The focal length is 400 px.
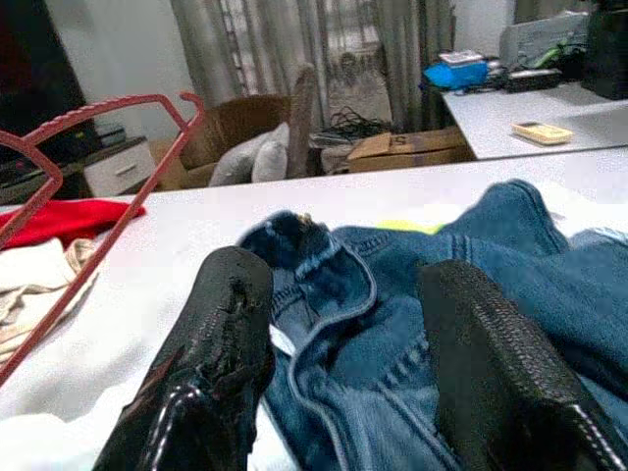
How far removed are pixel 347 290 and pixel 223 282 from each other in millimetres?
137

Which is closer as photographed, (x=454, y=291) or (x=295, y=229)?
(x=454, y=291)

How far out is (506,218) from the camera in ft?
0.917

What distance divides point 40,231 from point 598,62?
1174mm

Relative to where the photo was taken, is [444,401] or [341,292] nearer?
[444,401]

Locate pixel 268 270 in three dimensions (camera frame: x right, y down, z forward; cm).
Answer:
(-1.0, 0.8, 8.9)

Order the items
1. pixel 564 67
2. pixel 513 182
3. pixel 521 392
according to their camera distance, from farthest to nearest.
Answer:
pixel 564 67, pixel 513 182, pixel 521 392

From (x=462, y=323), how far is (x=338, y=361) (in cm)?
10.9

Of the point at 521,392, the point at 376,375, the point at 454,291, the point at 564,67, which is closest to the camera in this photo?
the point at 521,392

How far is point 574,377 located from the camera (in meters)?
0.061

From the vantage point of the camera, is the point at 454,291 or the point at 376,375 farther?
the point at 376,375

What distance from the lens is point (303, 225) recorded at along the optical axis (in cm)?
20.6

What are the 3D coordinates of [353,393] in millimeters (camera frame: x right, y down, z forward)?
(15, 61, 151)

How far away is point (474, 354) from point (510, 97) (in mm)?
1164

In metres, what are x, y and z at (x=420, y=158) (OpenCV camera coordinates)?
(0.339, -0.236, 1.266)

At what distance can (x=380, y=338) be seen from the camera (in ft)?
0.594

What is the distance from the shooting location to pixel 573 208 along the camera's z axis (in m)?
0.325

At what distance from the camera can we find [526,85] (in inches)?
42.83

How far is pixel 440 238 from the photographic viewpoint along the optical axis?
8.58 inches

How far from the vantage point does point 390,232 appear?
0.768ft

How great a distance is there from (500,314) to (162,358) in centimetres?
5.7

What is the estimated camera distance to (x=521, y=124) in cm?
74.5

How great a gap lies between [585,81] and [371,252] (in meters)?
1.053
